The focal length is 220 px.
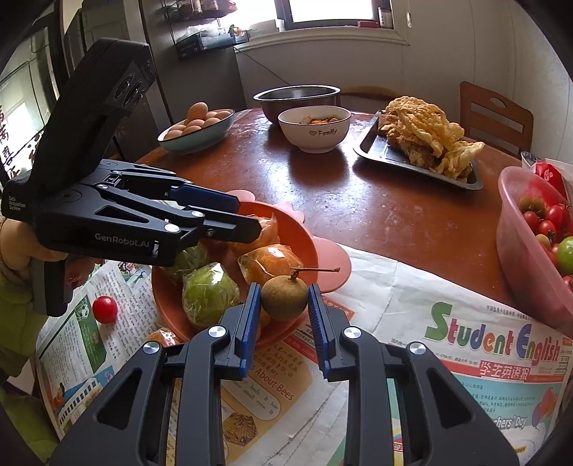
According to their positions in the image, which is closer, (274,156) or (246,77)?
(274,156)

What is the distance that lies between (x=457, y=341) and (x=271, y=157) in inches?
13.30

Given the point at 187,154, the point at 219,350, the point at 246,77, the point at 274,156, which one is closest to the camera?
the point at 219,350

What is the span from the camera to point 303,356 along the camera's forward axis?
13.4cm

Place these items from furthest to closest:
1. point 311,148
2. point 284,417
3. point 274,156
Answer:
point 274,156 > point 311,148 > point 284,417

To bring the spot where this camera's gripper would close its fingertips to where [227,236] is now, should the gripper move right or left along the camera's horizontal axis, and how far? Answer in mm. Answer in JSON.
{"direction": "left", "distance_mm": 35}

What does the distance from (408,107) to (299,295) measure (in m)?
0.321

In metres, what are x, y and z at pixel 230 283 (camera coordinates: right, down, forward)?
(-0.037, 0.032, 0.148)

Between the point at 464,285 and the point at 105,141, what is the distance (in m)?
0.297

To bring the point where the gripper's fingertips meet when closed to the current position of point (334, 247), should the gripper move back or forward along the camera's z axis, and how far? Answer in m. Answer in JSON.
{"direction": "forward", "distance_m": 0.034}

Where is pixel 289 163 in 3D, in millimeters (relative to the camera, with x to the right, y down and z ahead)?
(8, -109, 314)

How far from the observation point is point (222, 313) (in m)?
0.130

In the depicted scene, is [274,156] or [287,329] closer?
[287,329]

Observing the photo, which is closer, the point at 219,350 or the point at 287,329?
the point at 219,350

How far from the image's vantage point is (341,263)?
0.153 m

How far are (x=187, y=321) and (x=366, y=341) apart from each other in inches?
5.16

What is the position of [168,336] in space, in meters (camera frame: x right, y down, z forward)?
(-0.078, 0.067, 0.123)

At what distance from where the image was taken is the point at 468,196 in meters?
0.216

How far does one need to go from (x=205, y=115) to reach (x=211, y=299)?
46.5 centimetres

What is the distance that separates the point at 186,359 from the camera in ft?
0.203

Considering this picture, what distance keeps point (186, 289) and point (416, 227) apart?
8.57 inches

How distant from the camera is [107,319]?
15.4cm

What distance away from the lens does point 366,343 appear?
0.232 ft

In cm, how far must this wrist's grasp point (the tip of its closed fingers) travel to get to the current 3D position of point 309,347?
4.4

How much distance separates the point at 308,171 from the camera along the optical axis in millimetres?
291

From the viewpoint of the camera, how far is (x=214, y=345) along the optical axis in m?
0.071

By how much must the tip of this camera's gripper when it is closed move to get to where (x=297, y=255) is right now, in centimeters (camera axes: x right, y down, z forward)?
(1.0, -2.2, 4.8)
